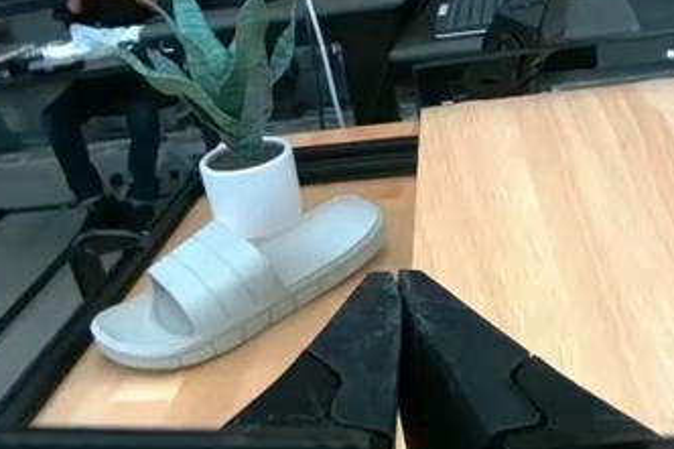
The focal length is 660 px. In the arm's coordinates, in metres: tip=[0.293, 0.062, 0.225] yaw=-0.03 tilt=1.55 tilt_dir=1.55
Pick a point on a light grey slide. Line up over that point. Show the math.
Light grey slide: pixel (234, 281)
Where the gripper would land: below the image
Offset right in the image ≈ -0.121 m
Offset up in the image ≈ 0.346 m
Image right, in the arm's axes = (cos(yaw), sin(yaw)) = (cos(-0.03), sin(-0.03)) = (1.000, -0.030)
Image up, in the arm's axes = (-sin(yaw), cos(yaw)) = (0.030, 1.000)
Move = offset right * image right + offset up * image up = -0.121 * (1.000, -0.030) + 0.346 * (0.030, 1.000) = (-0.111, 0.350) m
Target = tip + move = (0.293, 0.062) + (-0.111, 0.350) = (0.182, 0.412) m
Length of the move = sqrt((-0.111)^2 + 0.350^2) = 0.367 m
Lined up before the move (within 0.02 m)? 0.367 >= 0.02, so no
